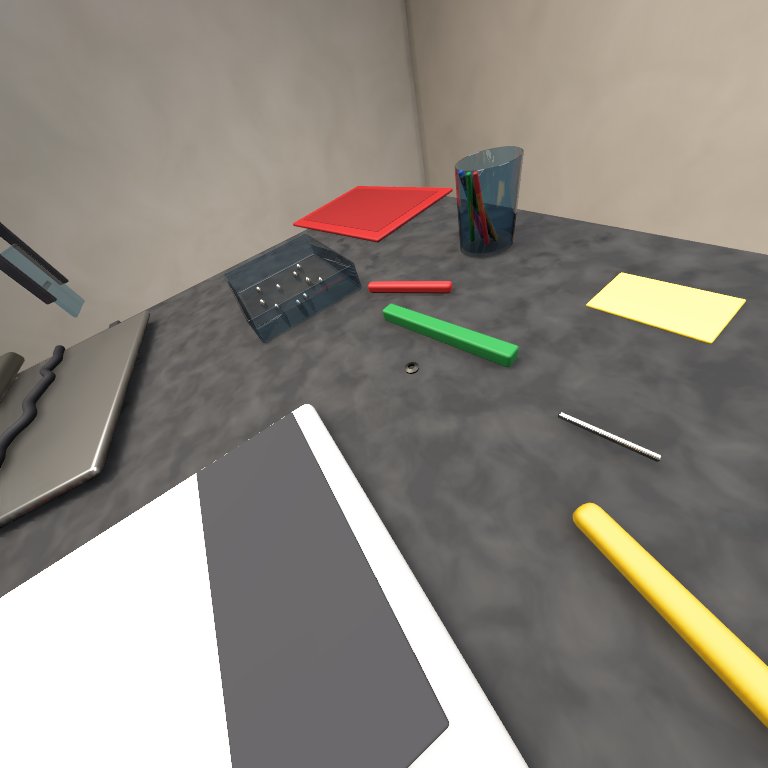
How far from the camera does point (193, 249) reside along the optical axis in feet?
5.773

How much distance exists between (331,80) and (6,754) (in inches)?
99.26

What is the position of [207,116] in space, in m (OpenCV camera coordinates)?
(-0.928, -1.407, 1.484)

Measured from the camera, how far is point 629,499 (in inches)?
9.31

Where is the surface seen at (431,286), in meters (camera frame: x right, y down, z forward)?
(0.081, -0.167, 0.483)

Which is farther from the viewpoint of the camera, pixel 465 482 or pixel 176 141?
pixel 176 141

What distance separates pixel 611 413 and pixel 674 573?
137 millimetres

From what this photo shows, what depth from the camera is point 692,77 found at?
0.966 meters

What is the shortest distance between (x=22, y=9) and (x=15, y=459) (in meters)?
1.868

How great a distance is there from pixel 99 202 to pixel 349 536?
215.8 cm

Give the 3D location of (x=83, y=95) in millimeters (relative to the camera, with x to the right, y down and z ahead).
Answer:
(-1338, -1285, 1257)

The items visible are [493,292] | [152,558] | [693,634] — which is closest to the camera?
[693,634]

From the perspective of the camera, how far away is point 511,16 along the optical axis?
1.275 metres

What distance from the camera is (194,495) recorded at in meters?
0.319

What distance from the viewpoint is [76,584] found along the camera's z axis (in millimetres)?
285

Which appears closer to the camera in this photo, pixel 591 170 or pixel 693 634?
pixel 693 634

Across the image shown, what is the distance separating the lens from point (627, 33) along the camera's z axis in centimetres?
102.9

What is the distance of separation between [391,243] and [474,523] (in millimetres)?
619

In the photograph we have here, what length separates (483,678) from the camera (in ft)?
0.631

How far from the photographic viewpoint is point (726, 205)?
41.67 inches

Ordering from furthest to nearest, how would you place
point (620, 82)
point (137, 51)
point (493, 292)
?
point (137, 51) → point (620, 82) → point (493, 292)

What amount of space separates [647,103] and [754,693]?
68.92 inches

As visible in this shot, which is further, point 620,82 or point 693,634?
point 620,82
